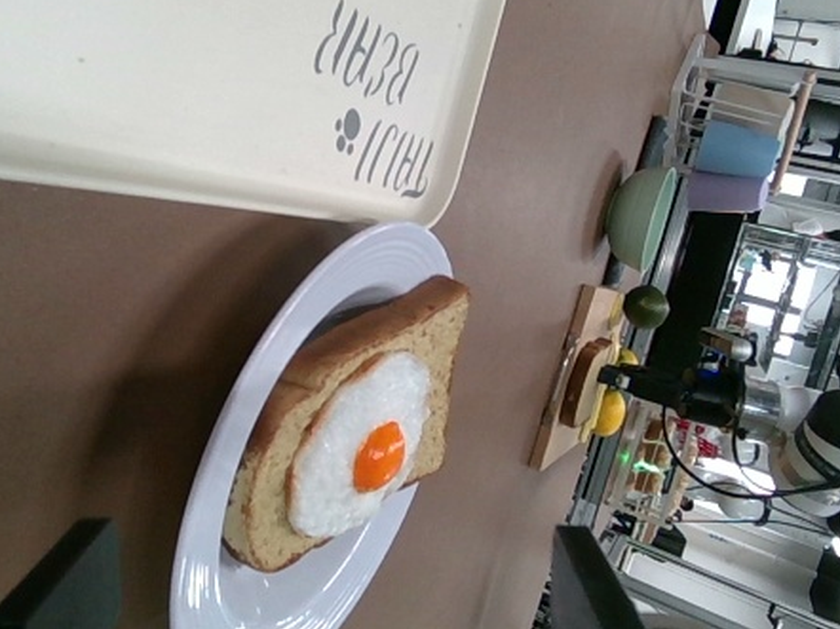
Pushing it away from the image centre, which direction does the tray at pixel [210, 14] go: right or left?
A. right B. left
B
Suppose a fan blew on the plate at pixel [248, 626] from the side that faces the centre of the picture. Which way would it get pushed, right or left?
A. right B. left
B
